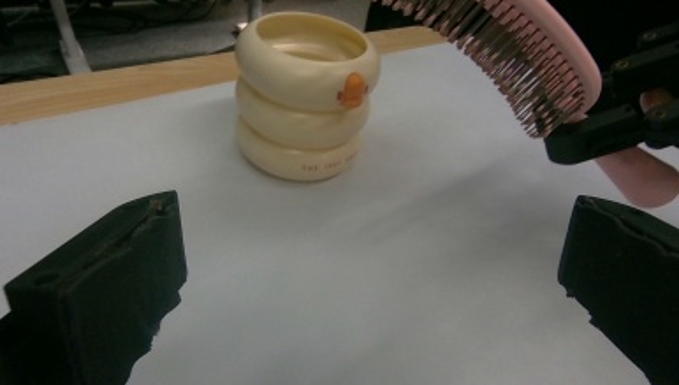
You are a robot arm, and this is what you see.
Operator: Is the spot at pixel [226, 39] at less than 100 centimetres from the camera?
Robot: no
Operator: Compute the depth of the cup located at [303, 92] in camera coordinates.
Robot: 24.1 centimetres
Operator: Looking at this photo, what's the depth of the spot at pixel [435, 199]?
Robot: 31.6 centimetres
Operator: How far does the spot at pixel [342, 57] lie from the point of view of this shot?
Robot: 29.8 centimetres
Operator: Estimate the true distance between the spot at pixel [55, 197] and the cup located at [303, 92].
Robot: 17.8 centimetres
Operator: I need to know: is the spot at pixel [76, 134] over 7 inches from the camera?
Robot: yes
